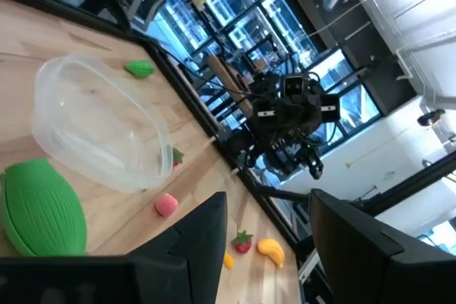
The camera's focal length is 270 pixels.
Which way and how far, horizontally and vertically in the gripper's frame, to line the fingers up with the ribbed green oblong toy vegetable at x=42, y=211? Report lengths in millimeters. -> It's 151 mm to the left and 47 mm down in the gripper's frame.
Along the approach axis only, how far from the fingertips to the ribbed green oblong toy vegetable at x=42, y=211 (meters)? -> 0.069 m along the approach axis.
